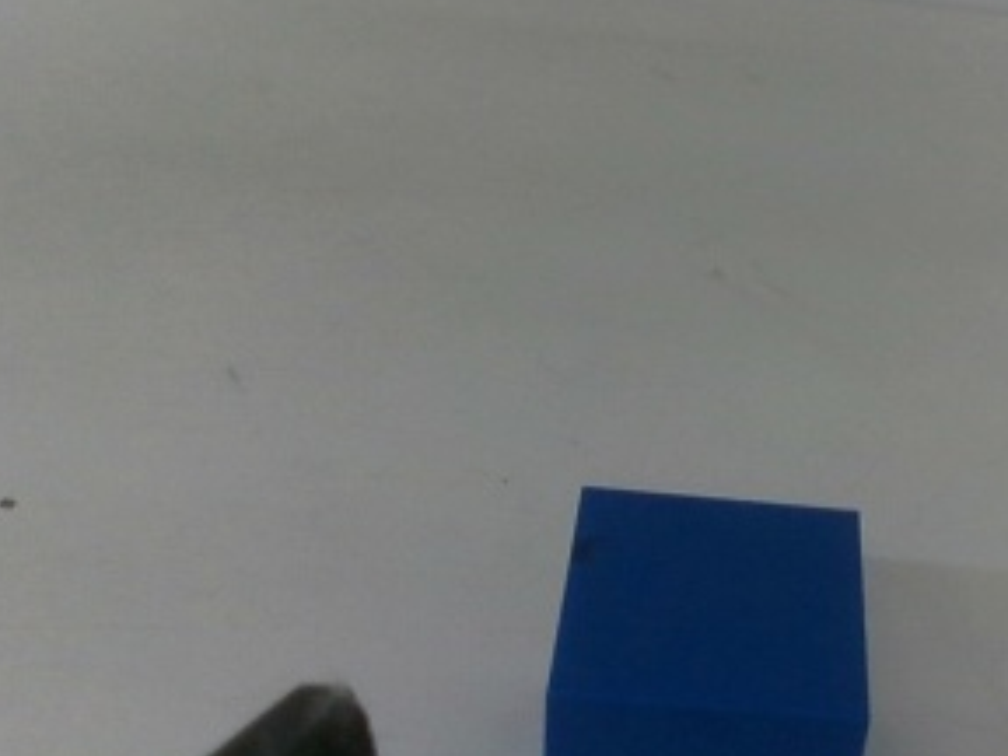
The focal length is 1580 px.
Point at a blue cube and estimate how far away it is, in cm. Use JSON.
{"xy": [705, 694], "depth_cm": 23.9}
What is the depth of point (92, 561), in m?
0.323
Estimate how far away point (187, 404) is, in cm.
36.8
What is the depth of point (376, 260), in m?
0.429
